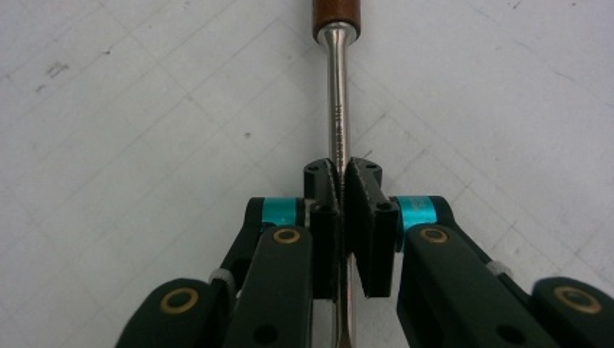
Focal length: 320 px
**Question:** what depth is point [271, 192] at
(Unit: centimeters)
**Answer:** 11.3 centimeters

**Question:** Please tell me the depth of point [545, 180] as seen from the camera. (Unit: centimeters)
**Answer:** 11.1 centimeters

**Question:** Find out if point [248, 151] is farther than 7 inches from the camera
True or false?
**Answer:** False

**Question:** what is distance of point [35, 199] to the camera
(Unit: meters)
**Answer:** 0.114 meters

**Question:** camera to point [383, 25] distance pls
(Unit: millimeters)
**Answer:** 126 millimeters

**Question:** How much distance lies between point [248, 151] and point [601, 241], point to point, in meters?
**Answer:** 0.126 meters

